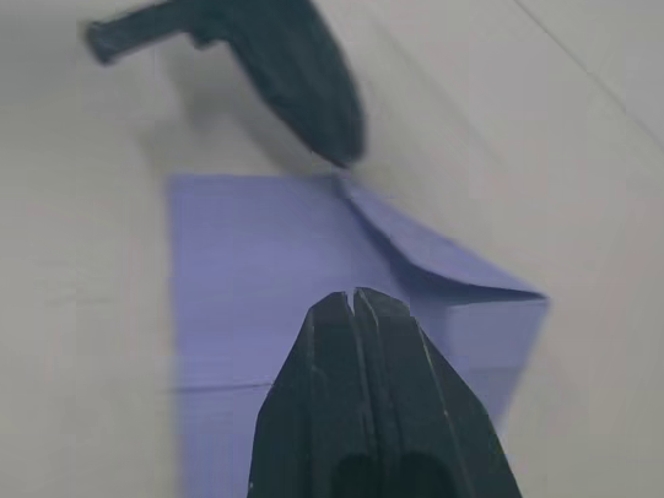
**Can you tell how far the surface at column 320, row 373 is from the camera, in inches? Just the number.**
2.6

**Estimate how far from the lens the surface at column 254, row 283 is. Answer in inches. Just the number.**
6.6

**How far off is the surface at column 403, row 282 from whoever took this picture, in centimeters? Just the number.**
17.3

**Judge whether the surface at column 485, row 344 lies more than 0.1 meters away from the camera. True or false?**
True

